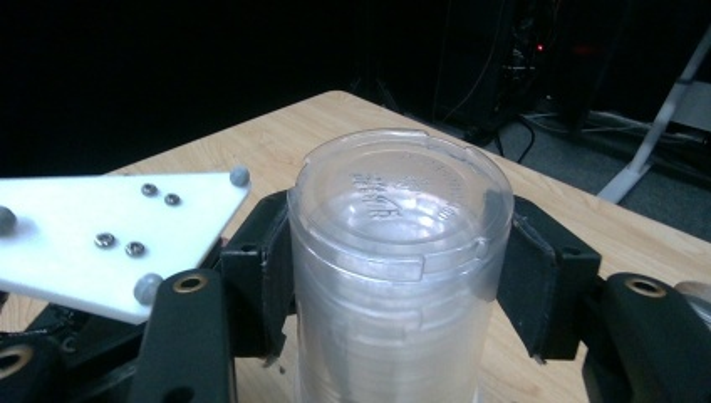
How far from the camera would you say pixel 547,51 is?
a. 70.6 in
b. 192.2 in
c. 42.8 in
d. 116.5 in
a.

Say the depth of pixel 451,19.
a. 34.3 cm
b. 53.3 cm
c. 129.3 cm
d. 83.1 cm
c.

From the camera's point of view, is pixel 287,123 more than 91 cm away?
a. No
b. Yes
a.

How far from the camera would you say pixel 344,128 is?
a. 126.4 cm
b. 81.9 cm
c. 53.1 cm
c.

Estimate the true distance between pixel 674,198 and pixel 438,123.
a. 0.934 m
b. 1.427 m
a.

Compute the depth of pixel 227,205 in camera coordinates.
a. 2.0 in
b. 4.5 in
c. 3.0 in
b.

